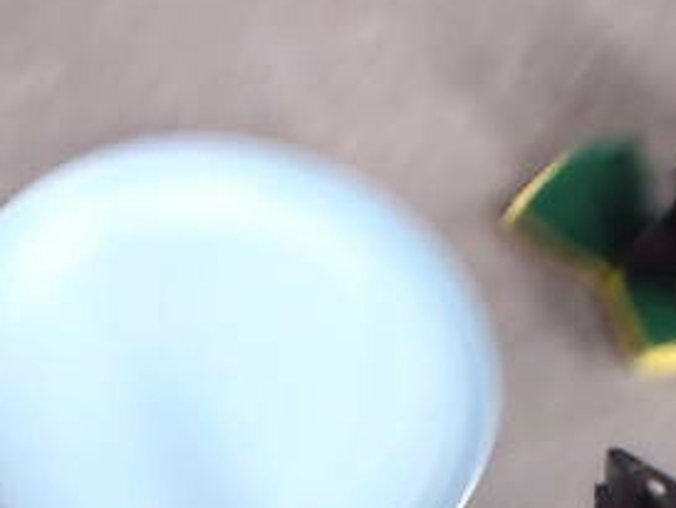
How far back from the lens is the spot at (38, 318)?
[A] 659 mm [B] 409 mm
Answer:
[B] 409 mm
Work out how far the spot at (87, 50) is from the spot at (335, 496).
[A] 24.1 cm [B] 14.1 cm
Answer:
[A] 24.1 cm
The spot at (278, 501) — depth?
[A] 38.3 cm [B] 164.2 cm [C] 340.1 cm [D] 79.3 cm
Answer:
[A] 38.3 cm
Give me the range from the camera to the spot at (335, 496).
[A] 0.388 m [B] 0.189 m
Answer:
[A] 0.388 m
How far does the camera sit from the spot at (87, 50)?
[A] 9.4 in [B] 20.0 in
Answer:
[B] 20.0 in
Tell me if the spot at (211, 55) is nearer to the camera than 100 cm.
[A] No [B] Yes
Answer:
[B] Yes
